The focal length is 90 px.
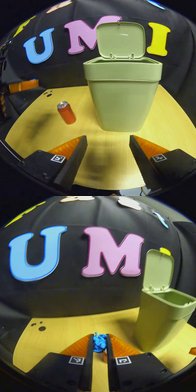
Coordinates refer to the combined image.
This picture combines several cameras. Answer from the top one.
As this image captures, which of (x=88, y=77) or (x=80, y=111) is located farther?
(x=80, y=111)

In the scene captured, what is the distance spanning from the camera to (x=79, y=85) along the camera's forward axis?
27.59 inches

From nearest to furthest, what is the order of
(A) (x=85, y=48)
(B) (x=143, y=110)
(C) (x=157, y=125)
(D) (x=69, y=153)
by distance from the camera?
(D) (x=69, y=153), (B) (x=143, y=110), (C) (x=157, y=125), (A) (x=85, y=48)

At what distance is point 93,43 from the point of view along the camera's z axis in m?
0.421

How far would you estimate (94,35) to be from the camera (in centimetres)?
37.9

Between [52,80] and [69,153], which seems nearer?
[69,153]

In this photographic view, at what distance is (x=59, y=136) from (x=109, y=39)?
1.641 feet

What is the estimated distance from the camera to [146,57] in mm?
257

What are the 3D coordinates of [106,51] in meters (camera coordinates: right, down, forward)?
(0.030, -0.214, 0.308)

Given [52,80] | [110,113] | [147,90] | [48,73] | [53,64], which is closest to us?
[147,90]

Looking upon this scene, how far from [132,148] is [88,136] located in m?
0.242

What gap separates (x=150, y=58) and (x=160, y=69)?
399mm

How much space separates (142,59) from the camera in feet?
0.890

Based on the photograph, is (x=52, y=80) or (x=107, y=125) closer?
(x=107, y=125)

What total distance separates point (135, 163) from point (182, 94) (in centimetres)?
73.6

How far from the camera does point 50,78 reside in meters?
0.665

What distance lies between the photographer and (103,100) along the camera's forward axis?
0.233m

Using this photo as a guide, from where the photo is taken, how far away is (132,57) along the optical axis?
0.291 meters

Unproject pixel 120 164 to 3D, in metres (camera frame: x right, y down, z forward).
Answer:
(0.062, 0.238, 0.191)

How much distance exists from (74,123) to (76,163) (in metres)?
0.331

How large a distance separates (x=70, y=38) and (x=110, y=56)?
1.091 feet

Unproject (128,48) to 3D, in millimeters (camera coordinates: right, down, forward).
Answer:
(111, -223, 277)

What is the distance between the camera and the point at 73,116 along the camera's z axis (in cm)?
38.4
